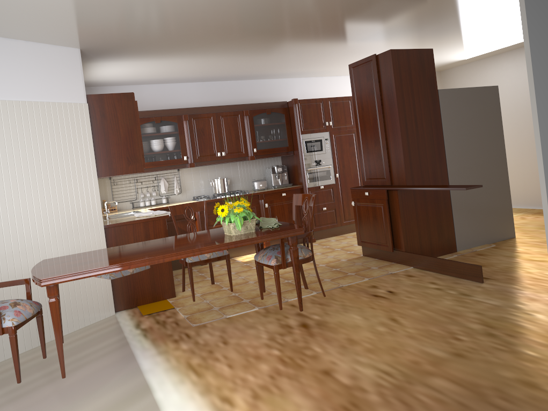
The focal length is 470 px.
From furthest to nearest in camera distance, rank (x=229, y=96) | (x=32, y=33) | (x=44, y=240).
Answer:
(x=229, y=96) > (x=44, y=240) > (x=32, y=33)

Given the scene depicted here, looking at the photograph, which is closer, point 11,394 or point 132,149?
point 11,394

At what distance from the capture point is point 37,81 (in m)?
3.88

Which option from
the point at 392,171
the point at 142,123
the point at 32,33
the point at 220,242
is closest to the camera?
the point at 220,242

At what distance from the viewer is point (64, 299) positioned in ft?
13.2

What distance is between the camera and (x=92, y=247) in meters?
4.27

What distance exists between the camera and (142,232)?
180 inches

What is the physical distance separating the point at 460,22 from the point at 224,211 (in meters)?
3.57

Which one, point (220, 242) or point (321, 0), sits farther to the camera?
point (321, 0)

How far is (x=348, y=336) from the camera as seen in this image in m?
3.24

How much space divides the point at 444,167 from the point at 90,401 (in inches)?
155

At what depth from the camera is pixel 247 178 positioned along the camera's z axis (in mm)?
6974

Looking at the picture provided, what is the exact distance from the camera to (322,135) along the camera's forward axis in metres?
6.82

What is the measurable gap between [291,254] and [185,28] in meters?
2.21

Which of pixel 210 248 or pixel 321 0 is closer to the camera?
pixel 210 248

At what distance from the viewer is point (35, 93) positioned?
386 centimetres

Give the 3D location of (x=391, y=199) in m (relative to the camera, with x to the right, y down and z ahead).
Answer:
(1.21, -0.07, 4.90)

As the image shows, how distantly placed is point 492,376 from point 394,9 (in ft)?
10.3

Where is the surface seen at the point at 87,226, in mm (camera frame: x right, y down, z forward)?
(-1651, 185, 4237)

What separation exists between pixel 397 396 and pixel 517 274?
2277mm

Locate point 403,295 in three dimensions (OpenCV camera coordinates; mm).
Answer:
(1058, 733, 3936)

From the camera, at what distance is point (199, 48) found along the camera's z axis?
473cm

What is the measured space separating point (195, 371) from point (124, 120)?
253 centimetres
